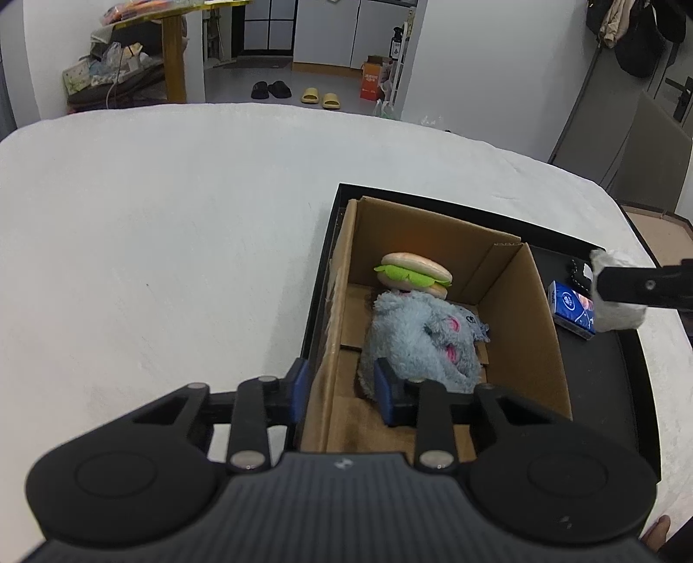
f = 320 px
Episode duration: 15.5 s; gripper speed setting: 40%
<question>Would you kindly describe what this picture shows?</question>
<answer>A dark gripper is positioned over an open cardboard box holding a toy burger and a fluffy grey-blue plush, on a white-covered table in a room.</answer>
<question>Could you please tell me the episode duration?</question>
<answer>The episode duration is 15.5 s.</answer>
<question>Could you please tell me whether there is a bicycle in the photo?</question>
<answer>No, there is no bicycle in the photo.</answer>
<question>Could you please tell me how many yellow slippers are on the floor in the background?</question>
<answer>Two yellow slippers.</answer>
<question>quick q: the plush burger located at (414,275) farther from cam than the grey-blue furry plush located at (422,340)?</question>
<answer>Yep</answer>
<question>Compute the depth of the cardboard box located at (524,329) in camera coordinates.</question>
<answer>Approx. 8.7 inches</answer>
